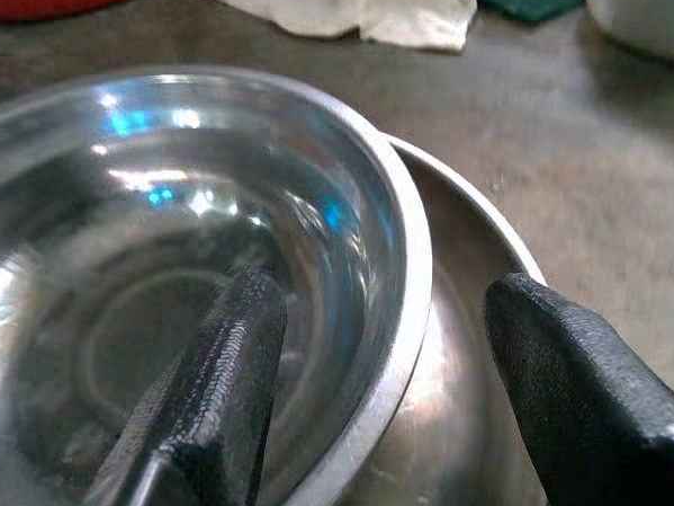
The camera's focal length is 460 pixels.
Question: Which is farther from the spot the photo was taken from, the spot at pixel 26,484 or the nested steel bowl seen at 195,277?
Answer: the nested steel bowl seen at 195,277

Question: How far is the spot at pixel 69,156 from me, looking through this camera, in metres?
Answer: 0.147 m

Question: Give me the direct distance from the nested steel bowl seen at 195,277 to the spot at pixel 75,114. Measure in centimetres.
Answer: 6.3 cm

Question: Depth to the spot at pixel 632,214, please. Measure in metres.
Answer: 0.168 m

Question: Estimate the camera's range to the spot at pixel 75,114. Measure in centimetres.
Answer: 14.3 cm

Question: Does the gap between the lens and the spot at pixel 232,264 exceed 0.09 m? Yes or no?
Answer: yes

